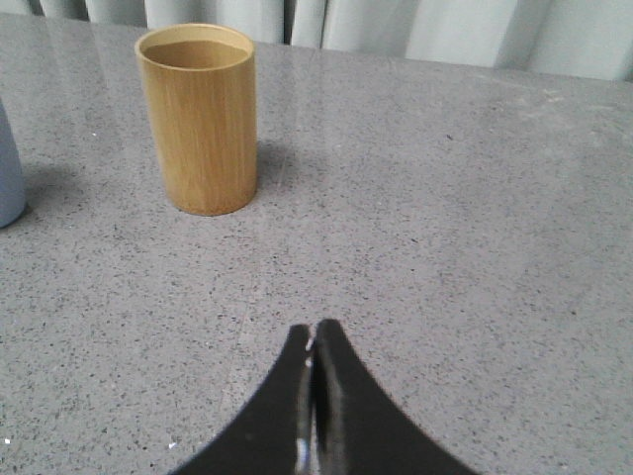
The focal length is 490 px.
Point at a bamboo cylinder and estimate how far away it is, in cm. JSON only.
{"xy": [212, 76], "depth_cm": 32.5}
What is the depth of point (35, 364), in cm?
30.0
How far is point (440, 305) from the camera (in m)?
0.35
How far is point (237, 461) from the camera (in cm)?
6.3
